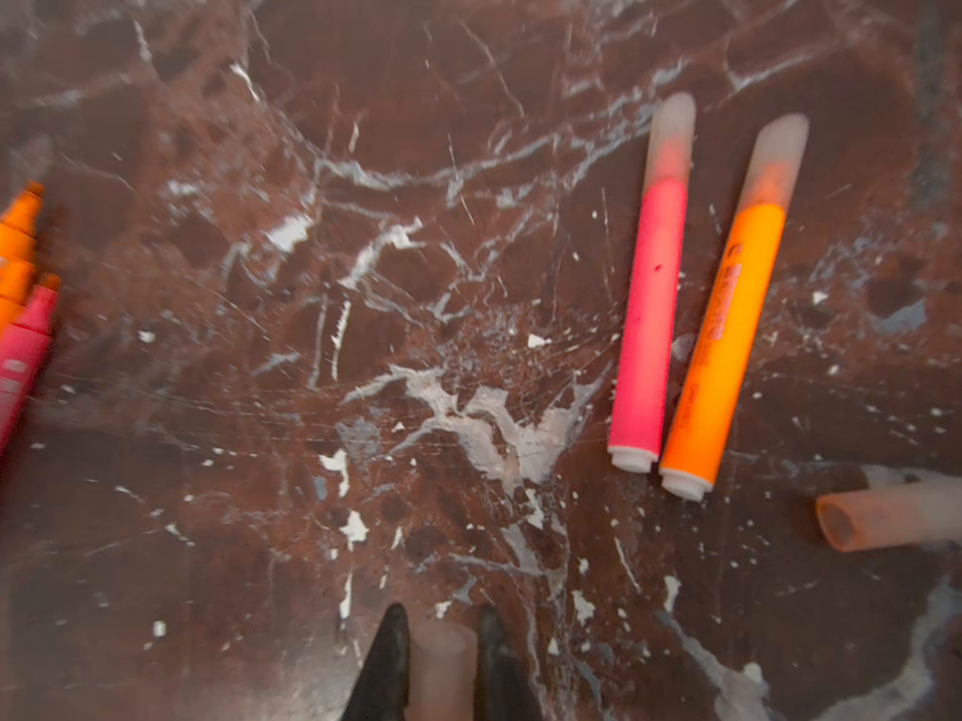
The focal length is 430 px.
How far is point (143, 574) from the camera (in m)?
0.17
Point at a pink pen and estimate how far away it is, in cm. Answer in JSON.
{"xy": [637, 415], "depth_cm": 13.9}
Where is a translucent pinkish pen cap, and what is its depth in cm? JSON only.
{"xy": [940, 510], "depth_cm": 12.3}
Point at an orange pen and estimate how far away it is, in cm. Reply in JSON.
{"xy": [7, 242], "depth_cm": 20.4}
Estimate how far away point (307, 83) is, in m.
0.21
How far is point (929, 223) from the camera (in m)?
0.15
